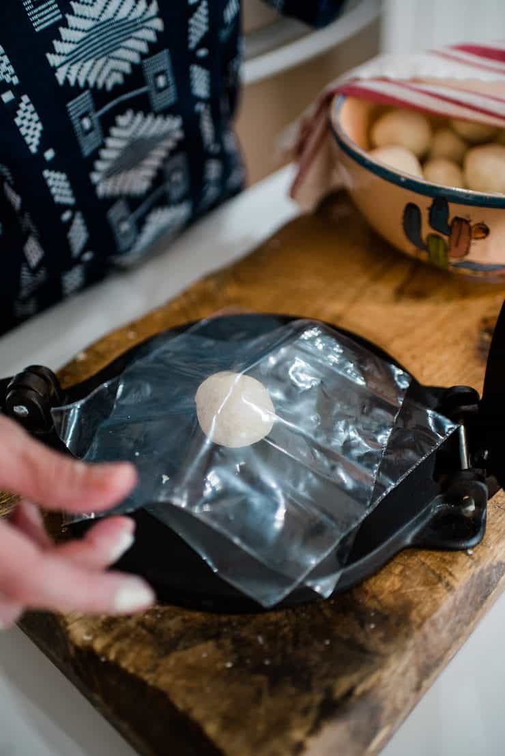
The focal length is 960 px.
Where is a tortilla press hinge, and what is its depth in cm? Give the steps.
Location: (459, 479)
Edges: (452, 549), (469, 387)
Size in the image = √((469 - 452)² + (549 - 387)²) = 163 px
Real size ≈ 8.5 cm
Depth = focal length · real size / size in the image = 960 · 8.5 / 163 = 50.1 cm
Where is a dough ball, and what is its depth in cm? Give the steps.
Location: (234, 410)
Edges: (198, 387), (269, 431)
Size in the image = √((269 - 198)² + (431 - 387)²) = 84 px
Real size ≈ 4.5 cm
Depth = focal length · real size / size in the image = 960 · 4.5 / 84 = 51.4 cm
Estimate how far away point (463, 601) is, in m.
0.493
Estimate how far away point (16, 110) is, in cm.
54.8
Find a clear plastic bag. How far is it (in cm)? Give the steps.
Location: (275, 472)
Edges: (60, 433), (429, 451)
Size in the image = √((429 - 60)² + (451 - 433)²) = 369 px
Real size ≈ 19.9 cm
Depth = focal length · real size / size in the image = 960 · 19.9 / 369 = 51.8 cm
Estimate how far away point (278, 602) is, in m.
0.473
